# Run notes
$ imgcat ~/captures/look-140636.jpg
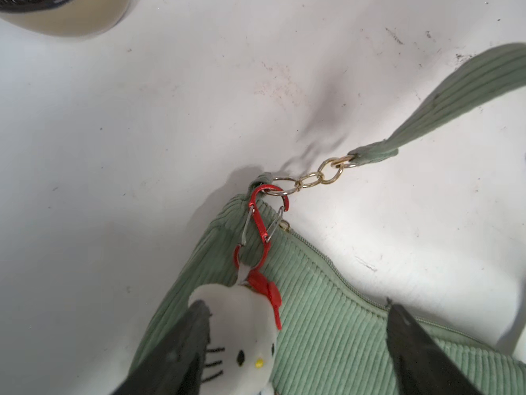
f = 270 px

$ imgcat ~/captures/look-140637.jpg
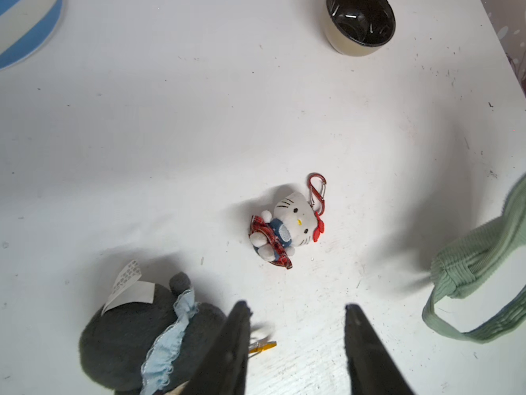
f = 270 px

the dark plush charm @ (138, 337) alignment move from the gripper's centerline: left 11.9 cm, down 10.9 cm
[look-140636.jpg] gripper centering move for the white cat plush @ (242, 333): left 2.9 cm, down 4.2 cm
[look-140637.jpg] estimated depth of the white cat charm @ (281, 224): 28.7 cm
